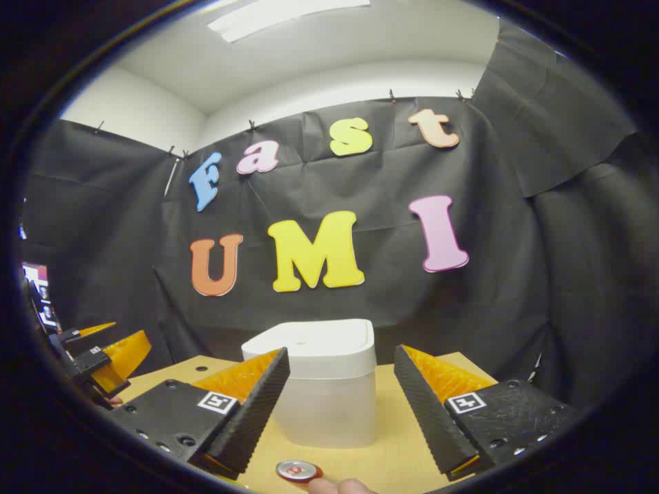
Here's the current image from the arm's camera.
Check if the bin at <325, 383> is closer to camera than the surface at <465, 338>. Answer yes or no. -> Yes
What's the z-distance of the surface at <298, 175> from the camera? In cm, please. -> The depth is 92.7 cm.
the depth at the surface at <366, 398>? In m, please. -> Estimated at 0.249 m.
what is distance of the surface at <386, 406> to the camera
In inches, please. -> Its depth is about 16.2 in.
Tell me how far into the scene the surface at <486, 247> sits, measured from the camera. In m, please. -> That's 0.641 m.
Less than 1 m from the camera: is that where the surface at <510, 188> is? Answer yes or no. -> Yes
